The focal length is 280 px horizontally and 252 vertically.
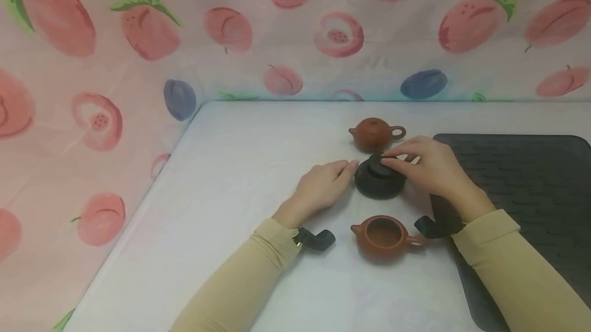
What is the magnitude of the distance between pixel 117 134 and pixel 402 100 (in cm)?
59.7

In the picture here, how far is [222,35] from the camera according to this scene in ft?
1.93

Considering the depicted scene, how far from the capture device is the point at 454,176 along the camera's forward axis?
38.2cm

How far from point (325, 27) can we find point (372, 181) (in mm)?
336

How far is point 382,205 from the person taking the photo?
0.50 meters

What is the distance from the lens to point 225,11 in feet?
1.78

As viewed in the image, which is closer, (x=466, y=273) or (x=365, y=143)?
(x=466, y=273)

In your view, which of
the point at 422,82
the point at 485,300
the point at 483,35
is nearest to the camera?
the point at 485,300

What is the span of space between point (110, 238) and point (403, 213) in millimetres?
499

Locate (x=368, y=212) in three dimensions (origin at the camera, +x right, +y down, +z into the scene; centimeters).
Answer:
(13.1, 9.2, 49.6)

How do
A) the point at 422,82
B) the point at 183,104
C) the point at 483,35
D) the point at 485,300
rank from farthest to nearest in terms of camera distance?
1. the point at 183,104
2. the point at 422,82
3. the point at 483,35
4. the point at 485,300

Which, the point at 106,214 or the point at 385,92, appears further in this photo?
the point at 385,92

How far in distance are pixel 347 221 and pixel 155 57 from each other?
0.53 meters

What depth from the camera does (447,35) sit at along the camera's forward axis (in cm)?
49.9

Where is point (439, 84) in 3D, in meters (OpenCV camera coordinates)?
(0.326, -0.205, 0.610)

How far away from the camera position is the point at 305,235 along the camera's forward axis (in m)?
0.43

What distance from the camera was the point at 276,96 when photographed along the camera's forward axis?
72.6 cm

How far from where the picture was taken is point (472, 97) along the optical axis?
24.67 inches

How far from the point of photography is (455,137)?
0.56 meters

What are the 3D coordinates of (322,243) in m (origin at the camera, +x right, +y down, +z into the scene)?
(0.042, 0.133, 0.435)

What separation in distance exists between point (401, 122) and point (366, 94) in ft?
0.41

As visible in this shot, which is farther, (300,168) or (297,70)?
(297,70)

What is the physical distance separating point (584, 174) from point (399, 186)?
1.105 ft
